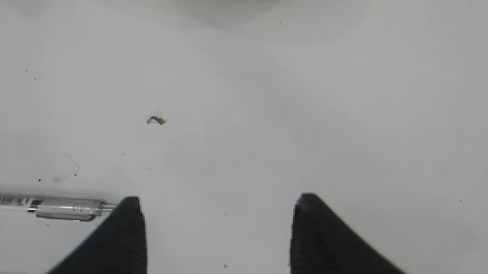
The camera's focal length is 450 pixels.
On which side, left or right, of the fingers is the grey pen at (15, 205)?
Answer:
left
Along the gripper's forward direction, how far do the fingertips have left to the grey pen at (15, 205) in centimetres? Digits only.
Answer:
17.7
